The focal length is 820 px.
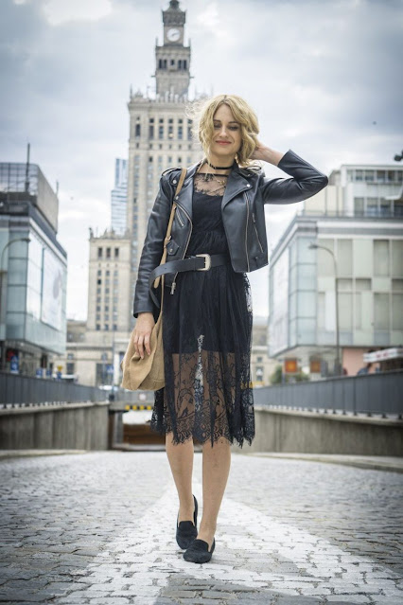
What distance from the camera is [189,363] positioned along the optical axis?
13.3 ft

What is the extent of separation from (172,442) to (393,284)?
182 ft

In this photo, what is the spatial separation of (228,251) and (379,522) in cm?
245

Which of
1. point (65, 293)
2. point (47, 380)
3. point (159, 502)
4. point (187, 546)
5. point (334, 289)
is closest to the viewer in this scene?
point (187, 546)

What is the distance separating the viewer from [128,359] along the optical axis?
411cm

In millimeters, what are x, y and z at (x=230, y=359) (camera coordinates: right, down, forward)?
(143, 281, 4066)

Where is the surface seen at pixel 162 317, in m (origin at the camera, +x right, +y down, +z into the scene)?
(-0.20, 0.08, 4.16)

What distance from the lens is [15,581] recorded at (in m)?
3.25

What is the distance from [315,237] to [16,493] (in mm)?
53251

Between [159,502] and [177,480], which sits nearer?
[177,480]

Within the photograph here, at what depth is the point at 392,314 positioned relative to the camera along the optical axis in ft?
189

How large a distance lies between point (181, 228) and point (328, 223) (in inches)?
2204

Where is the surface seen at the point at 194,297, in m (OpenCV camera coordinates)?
(-0.04, -0.02, 4.09)

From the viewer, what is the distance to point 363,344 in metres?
56.7

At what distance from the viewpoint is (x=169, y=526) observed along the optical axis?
16.4ft

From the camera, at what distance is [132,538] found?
445 cm

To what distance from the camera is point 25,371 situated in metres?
63.6

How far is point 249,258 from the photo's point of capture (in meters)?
4.10

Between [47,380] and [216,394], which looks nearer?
[216,394]

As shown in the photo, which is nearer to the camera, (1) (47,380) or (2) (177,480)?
(2) (177,480)

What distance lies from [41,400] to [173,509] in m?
21.0

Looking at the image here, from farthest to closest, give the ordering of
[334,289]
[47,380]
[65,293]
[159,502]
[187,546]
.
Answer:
[65,293], [334,289], [47,380], [159,502], [187,546]

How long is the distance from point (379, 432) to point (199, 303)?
46.7 feet
